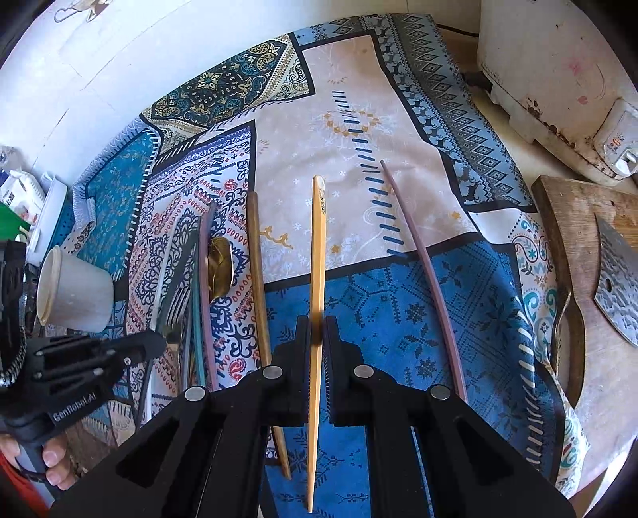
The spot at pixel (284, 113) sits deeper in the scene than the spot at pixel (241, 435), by 18 centimetres.
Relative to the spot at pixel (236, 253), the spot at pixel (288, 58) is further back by 4 centimetres.
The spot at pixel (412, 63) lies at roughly 18 centimetres from the camera.
